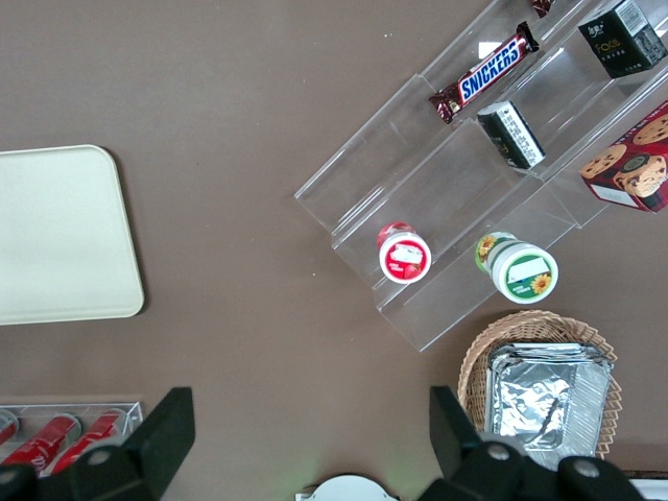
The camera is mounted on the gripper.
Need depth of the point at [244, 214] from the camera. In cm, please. Around 58.7 cm.
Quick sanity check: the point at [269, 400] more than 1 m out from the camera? Nope.
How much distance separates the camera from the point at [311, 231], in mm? Around 593 mm.
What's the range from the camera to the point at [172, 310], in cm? Around 63.0 cm.
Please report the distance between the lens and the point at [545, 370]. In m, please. Around 0.585 m.
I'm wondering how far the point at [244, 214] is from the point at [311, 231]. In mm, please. Around 98 mm.
